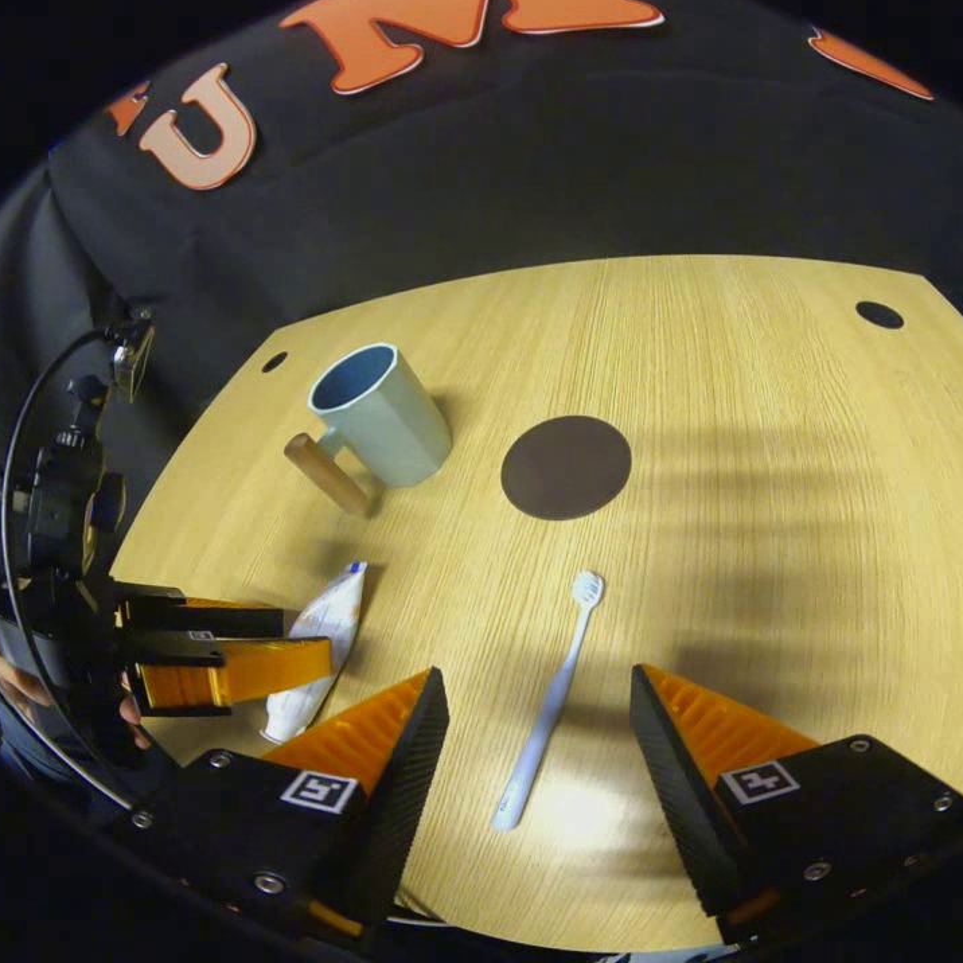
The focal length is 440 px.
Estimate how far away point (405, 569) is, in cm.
27.3
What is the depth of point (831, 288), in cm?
30.0
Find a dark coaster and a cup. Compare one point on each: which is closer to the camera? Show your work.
Dark coaster: at (566, 460), depth ≈ 28.1 cm
Cup: at (369, 400), depth ≈ 24.0 cm
Compare the depths: 24.0 < 28.1
Answer: cup
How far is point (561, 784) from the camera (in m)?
0.18
